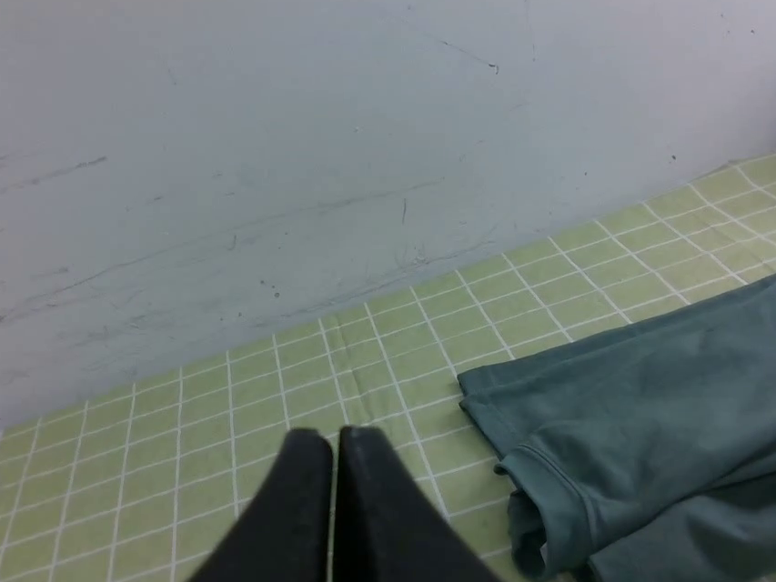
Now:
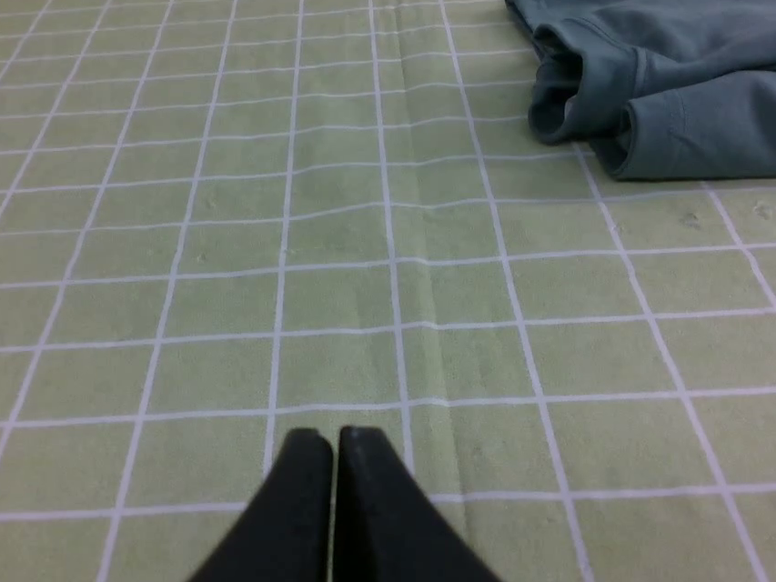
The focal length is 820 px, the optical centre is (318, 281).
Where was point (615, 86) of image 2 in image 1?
[575, 541]
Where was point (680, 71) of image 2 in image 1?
[623, 518]
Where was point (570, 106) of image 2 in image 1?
[545, 556]
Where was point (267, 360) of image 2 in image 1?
out of view
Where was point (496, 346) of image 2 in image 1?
out of view
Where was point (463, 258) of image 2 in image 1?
out of view
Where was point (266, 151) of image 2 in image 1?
out of view
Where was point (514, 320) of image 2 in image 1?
out of view
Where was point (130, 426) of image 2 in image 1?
out of view
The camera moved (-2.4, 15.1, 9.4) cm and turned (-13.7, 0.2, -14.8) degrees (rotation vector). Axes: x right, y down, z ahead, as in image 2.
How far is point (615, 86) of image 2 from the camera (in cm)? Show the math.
Same point in image 1: (575, 541)
Lens distortion: small
Without the rotation = (575, 541) rotated by (13.7, -0.2, 14.8) degrees = (512, 391)
Shift in y = 391 - 86 = 305 px
Pixels from centre = 391 - 281 = 110 px
Depth = (focal length · move down - pixels from centre · move ahead) / shift = (820 · 15.1 - 110 · 9.4) / 305 = (12382 - 1034) / 305 = 11348 / 305 = 37.2 cm
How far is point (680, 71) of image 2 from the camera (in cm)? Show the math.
Same point in image 1: (623, 518)
Lens distortion: small
Without the rotation = (623, 518) rotated by (13.7, -0.2, 14.8) degrees = (562, 383)
Shift in y = 383 - 71 = 312 px
Pixels from centre = 383 - 281 = 102 px
Depth = (focal length · move down - pixels from centre · move ahead) / shift = (820 · 15.1 - 102 · 9.4) / 312 = (12382 - 958.8) / 312 = 11423.2 / 312 = 36.6 cm
